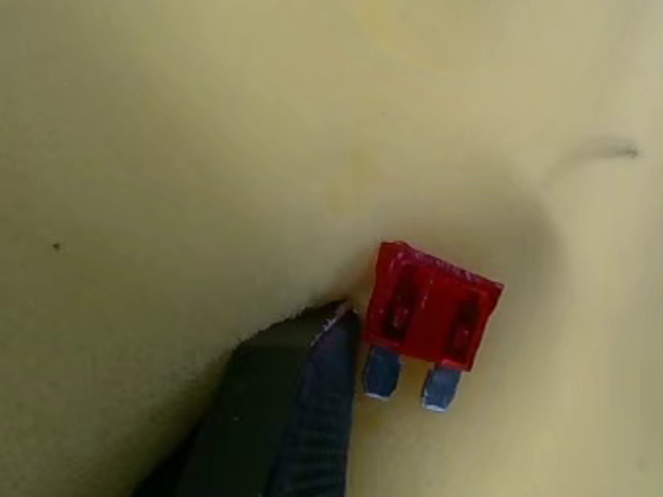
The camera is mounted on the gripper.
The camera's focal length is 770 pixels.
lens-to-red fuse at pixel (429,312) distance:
9.6 cm
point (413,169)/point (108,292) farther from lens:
point (413,169)
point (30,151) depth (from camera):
7.2 cm
